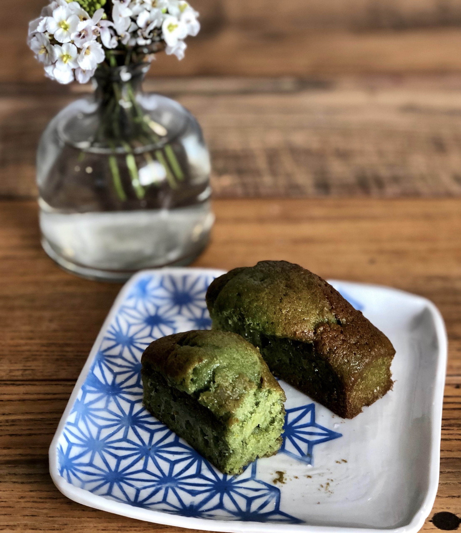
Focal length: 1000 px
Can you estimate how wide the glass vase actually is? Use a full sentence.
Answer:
From the image, the width of the glass vase is estimated at 9.3 centimetres.
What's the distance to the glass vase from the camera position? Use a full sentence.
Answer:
The camera is separated from the glass vase by 43.1 centimetres.
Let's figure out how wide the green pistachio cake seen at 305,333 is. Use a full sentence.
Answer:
The real-world width of the green pistachio cake seen at 305,333 is close to 3.8 centimetres.
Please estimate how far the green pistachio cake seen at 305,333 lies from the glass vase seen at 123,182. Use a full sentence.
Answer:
The segment joining the green pistachio cake seen at 305,333 and the glass vase seen at 123,182 has a length of 11.6 centimetres.
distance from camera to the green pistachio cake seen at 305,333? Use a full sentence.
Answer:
The camera sees the green pistachio cake seen at 305,333 at a depth of 36.6 centimetres.
